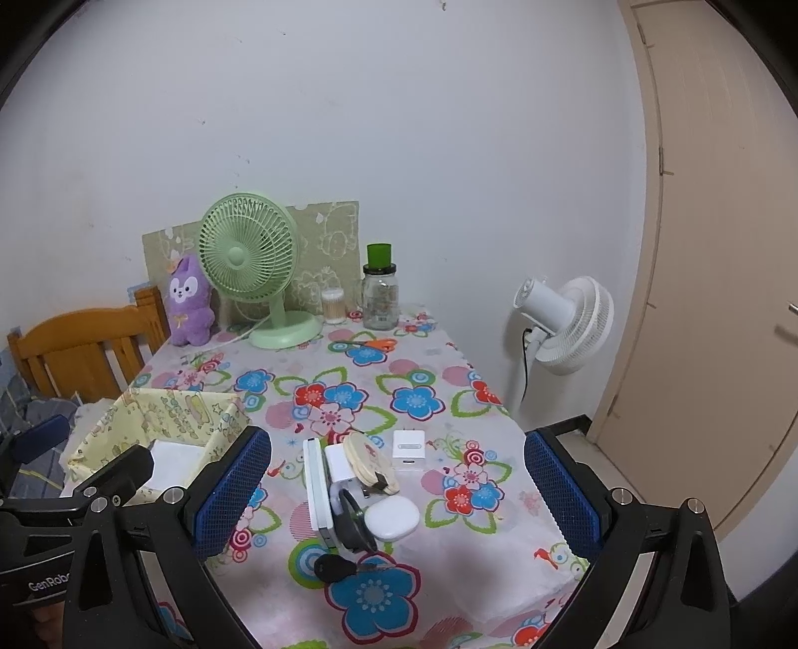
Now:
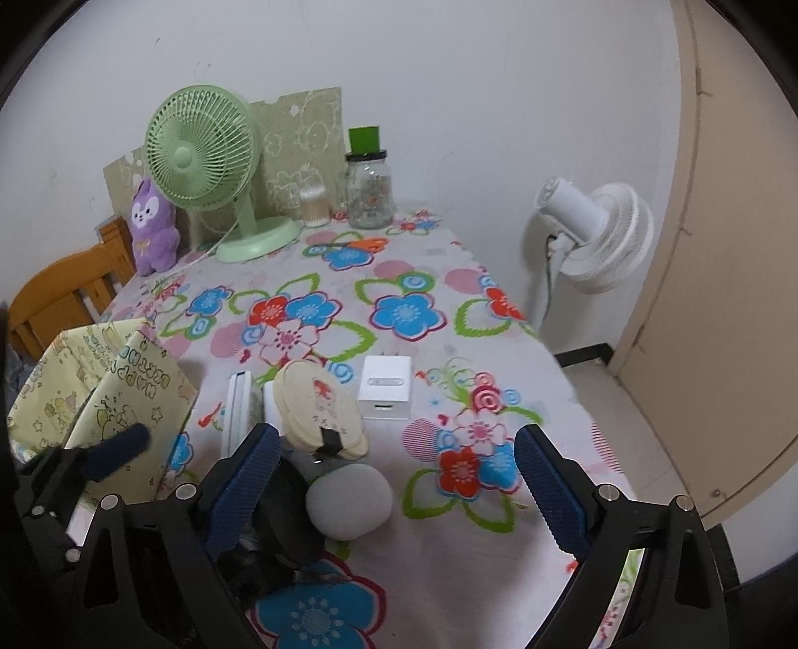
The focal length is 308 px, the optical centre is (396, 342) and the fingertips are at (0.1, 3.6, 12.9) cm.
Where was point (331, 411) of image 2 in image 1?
[377, 464]
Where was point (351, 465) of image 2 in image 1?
[391, 496]
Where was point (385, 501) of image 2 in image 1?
[414, 517]
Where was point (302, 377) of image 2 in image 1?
[359, 442]
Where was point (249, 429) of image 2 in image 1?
[325, 475]
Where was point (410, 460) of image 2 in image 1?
[427, 494]
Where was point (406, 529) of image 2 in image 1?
[428, 534]
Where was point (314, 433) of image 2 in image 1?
[371, 475]
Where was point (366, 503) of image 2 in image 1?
[403, 517]
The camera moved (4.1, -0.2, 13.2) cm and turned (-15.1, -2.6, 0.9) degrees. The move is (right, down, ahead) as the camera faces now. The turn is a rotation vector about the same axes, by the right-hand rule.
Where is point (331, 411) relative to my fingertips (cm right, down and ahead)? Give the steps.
In image 1: (377, 464)
Lens distortion: small
Without the rotation = (377, 464) rotated by (15.1, 2.6, -0.9) degrees = (393, 377)
Parallax in x = 393 − 331 = 62 px
Pixels from centre = 393 − 396 = -3 px
Depth = (focal length × move right − pixels from centre × move ahead) / parallax = (308 × 4.1 − (-3) × 13.2) / 62 = (1262.8 − (-39.6)) / 62 = 1302.4 / 62 = 21.0 cm
Right of the camera ≈ -4.6 cm
Down from the camera ≈ 4.9 cm
From the fingertips = (right, down, depth) − fingertips = (-4.6, 4.9, 21.0) − (0.1, 3.6, 12.9) = (-4.7, 1.3, 8.1) cm
Between the fingers? no
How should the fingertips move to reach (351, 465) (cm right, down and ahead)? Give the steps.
In image 1: (391, 496)
Lens distortion: too large to triangulate
Depth by eye ≈ 18.7 cm
Right of the camera ≈ -2.9 cm
Down from the camera ≈ 8.0 cm
From the fingertips = (right, down, depth) − fingertips = (-2.9, 8.0, 18.7) − (0.1, 3.6, 12.9) = (-3.0, 4.4, 5.8) cm
Between the fingers? no
